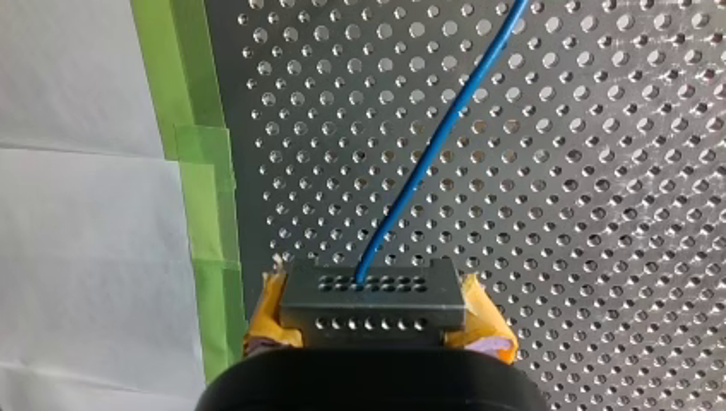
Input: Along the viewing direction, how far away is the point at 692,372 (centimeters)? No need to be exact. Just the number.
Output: 39
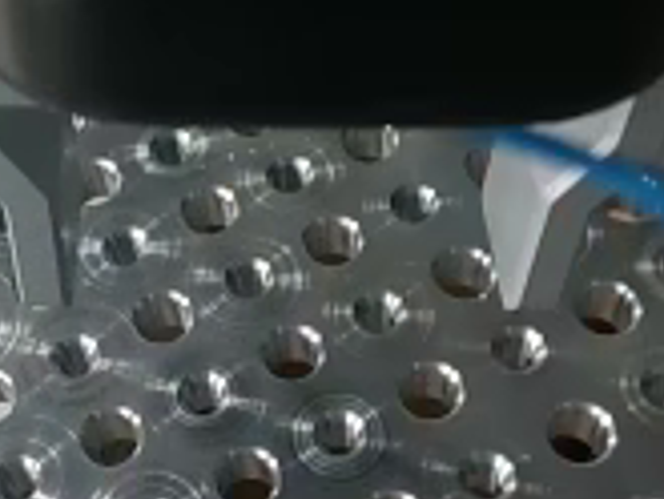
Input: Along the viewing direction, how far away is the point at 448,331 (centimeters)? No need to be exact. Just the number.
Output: 18
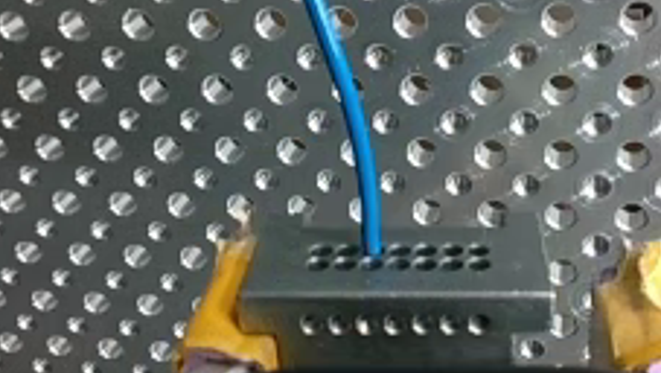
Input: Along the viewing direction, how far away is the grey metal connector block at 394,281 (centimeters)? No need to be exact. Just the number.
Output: 12
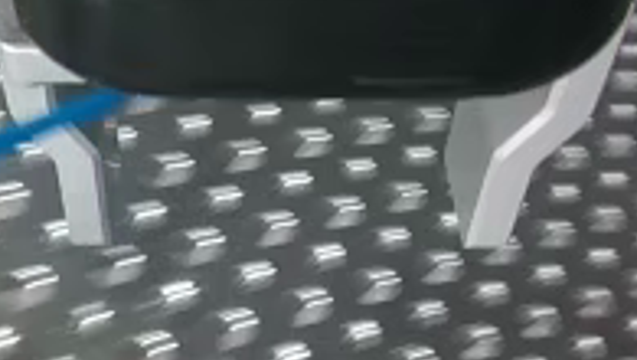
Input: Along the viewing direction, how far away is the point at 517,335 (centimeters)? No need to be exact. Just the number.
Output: 25
